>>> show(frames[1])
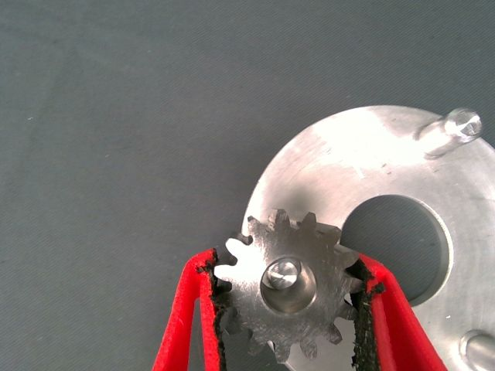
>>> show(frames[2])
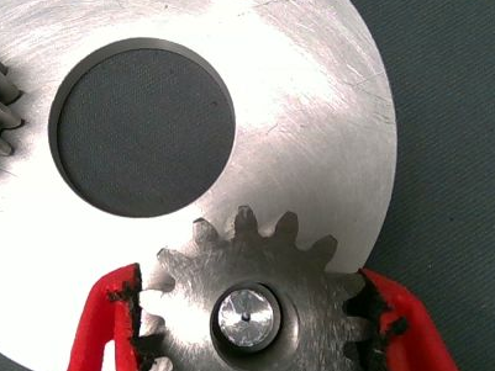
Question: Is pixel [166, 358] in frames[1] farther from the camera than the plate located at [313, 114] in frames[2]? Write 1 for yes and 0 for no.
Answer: 0

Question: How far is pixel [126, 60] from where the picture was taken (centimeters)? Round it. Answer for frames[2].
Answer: 13

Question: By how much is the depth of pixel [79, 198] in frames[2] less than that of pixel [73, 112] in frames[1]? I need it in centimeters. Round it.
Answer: 2

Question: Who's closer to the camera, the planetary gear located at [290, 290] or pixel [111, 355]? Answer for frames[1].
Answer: planetary gear located at [290, 290]

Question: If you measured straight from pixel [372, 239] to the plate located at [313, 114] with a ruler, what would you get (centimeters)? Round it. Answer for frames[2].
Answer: 4

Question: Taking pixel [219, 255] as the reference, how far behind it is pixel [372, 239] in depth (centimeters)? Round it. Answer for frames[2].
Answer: 5

